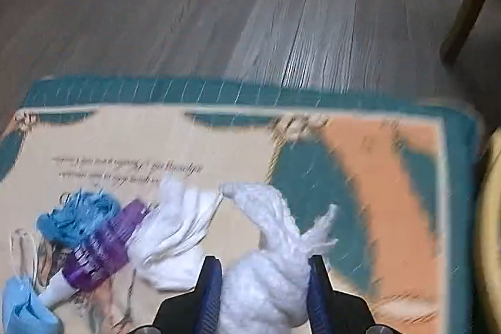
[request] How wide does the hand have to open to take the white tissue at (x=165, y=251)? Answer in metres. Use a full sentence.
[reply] The real width of the white tissue at (x=165, y=251) is roughly 0.051 m.
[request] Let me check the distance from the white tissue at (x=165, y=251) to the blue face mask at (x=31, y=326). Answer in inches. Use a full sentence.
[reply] The blue face mask at (x=31, y=326) lies at a distance from the white tissue at (x=165, y=251) of about 5.0 in.
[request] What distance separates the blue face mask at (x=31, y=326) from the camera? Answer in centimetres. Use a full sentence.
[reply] The camera is separated from the blue face mask at (x=31, y=326) by 22.1 cm.
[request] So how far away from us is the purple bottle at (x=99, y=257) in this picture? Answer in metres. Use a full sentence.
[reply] Looking through the camera, the purple bottle at (x=99, y=257) is about 0.255 m away.
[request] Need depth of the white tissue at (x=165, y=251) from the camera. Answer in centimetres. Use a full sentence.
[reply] The white tissue at (x=165, y=251) is at a depth of 26.2 cm.
